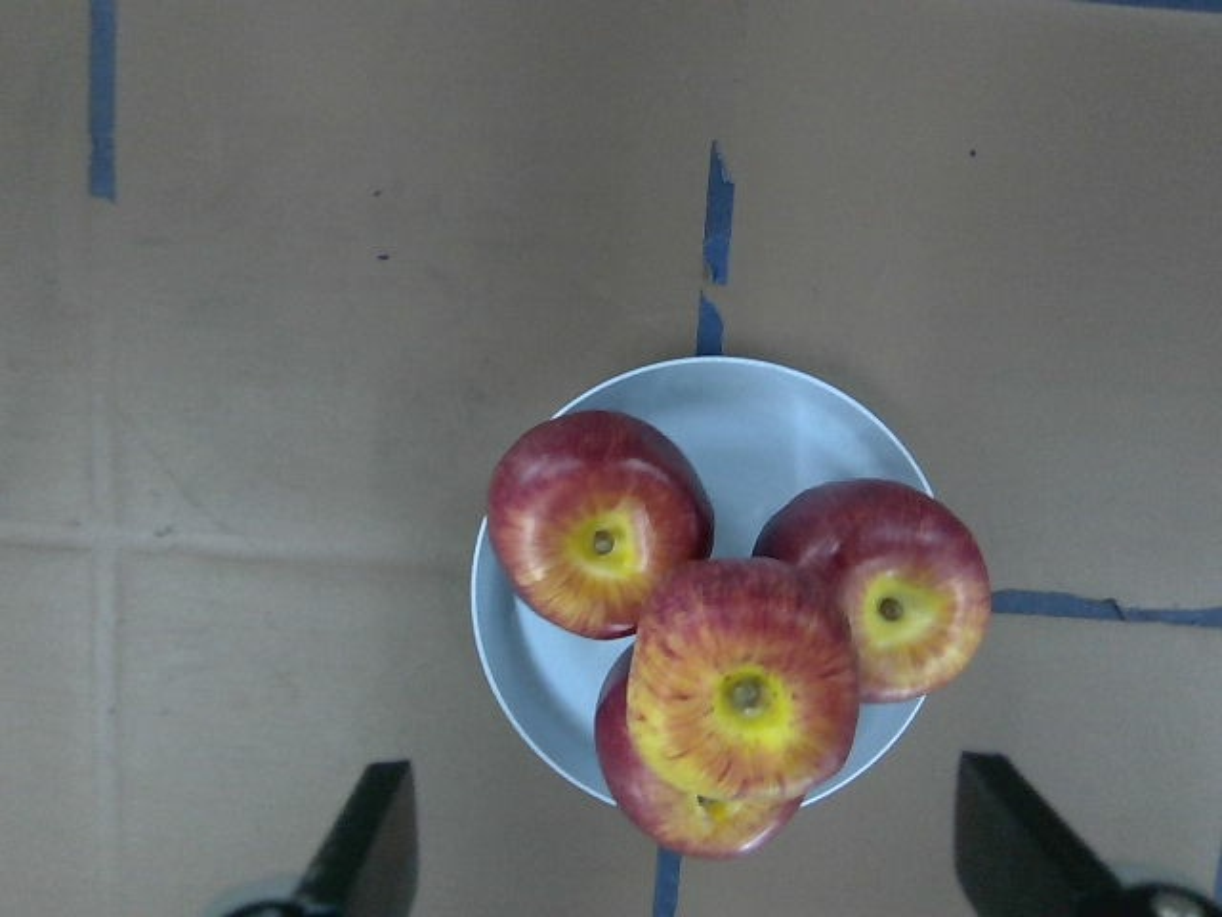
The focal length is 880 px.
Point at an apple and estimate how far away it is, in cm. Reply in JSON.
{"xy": [898, 558], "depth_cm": 28.3}
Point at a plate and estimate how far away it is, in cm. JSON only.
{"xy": [766, 430], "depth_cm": 34.2}
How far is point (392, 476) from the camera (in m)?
0.348
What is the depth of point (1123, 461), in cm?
34.9
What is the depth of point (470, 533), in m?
0.351
